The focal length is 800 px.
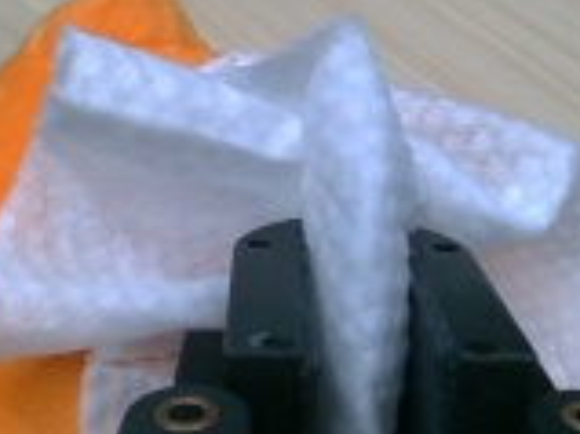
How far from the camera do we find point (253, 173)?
109 millimetres

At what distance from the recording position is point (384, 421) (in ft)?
0.276

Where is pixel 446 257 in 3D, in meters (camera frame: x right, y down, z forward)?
(0.018, 0.005, 0.092)

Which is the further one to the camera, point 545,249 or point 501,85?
point 501,85

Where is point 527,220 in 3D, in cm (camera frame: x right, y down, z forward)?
(3.4, 0.1, 11.6)

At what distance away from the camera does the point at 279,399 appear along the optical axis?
0.072 meters

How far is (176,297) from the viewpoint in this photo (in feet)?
0.361

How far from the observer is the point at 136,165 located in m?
0.117

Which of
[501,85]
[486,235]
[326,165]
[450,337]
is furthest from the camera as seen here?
[501,85]

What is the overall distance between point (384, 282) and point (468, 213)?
31 mm

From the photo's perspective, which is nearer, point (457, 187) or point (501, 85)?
point (457, 187)

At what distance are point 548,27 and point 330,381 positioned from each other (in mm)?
262

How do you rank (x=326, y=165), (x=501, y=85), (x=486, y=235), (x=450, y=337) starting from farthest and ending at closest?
1. (x=501, y=85)
2. (x=486, y=235)
3. (x=326, y=165)
4. (x=450, y=337)

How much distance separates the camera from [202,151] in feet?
0.359

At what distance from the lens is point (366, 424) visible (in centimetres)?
8.3

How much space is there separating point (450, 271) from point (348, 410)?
0.062ft

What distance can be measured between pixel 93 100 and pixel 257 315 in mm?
51

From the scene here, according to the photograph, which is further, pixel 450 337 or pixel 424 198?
pixel 424 198

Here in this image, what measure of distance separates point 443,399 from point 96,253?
0.222ft

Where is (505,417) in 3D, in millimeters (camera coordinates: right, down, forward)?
(19, 18, 72)

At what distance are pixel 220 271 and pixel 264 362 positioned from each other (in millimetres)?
49

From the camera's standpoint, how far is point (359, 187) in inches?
3.60

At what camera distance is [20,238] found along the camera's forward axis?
0.397 ft
